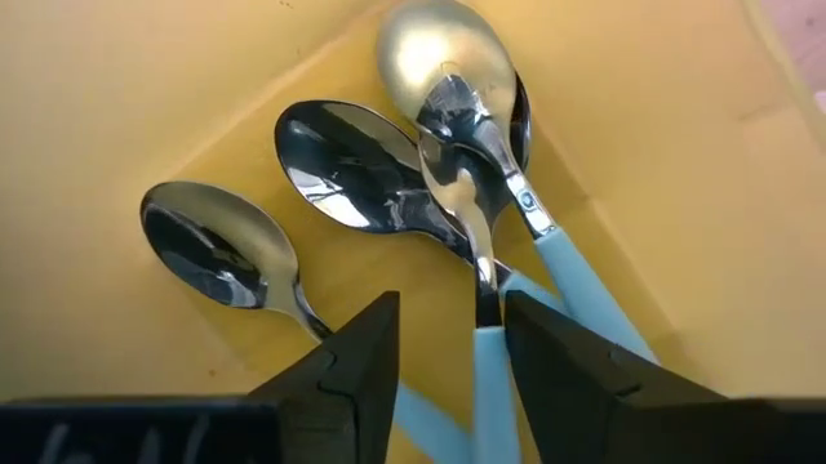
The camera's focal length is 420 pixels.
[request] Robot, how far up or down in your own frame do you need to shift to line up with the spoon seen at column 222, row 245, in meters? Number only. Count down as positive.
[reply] -0.018
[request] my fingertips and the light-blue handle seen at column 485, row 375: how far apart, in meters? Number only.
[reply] 0.020
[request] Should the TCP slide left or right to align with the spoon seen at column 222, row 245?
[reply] left
